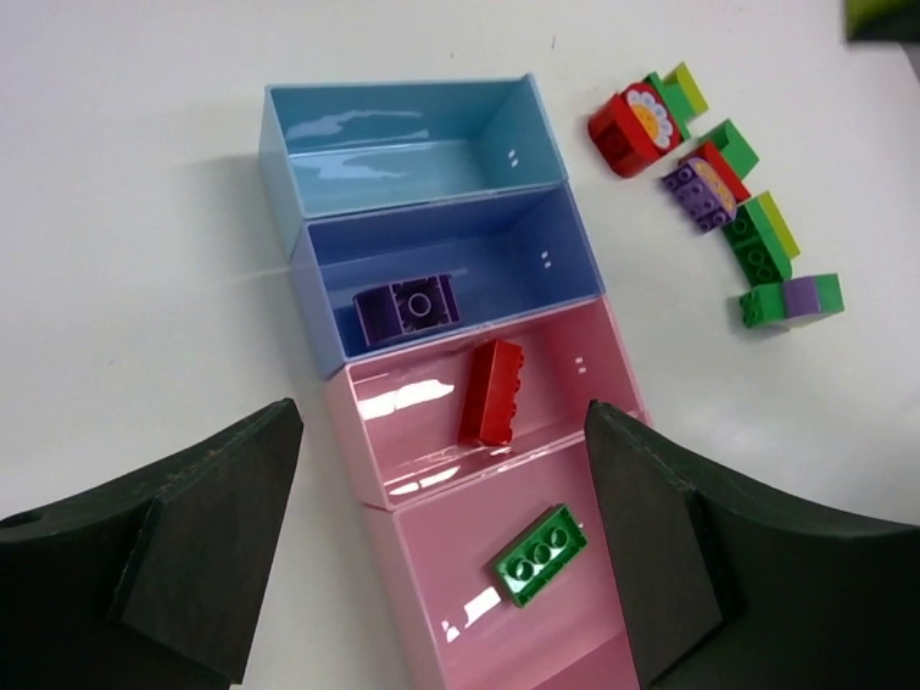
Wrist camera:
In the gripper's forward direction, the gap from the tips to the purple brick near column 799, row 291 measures 0.246 meters.
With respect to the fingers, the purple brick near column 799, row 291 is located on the right.
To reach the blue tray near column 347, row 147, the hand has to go left.
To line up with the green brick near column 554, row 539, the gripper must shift right.
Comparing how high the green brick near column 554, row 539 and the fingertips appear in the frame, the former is lower.
